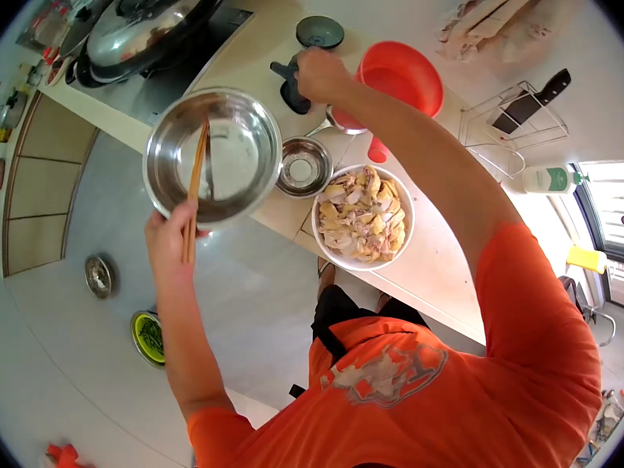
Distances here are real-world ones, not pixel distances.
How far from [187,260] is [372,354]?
318mm

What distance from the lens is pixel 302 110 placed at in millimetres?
495

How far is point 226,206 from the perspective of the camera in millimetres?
390

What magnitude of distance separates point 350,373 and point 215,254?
3.936ft

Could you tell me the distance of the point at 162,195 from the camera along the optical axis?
310 millimetres

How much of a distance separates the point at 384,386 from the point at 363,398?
3.7 cm

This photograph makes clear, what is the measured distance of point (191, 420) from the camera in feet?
0.789

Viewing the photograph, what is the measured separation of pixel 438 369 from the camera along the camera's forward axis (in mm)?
221

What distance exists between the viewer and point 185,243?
0.968ft

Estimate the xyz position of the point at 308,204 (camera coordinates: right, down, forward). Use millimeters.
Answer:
(-7, -65, 526)

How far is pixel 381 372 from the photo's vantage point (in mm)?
290

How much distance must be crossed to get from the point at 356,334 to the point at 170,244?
0.385 meters

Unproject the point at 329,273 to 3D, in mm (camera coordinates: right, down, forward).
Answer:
(98, 213, 1297)

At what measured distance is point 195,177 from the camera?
32.2cm

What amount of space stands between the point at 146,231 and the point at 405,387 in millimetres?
400

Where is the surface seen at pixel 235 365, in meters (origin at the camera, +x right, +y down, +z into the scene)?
(-0.557, 0.953, 1.499)

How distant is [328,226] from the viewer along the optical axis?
0.487 meters
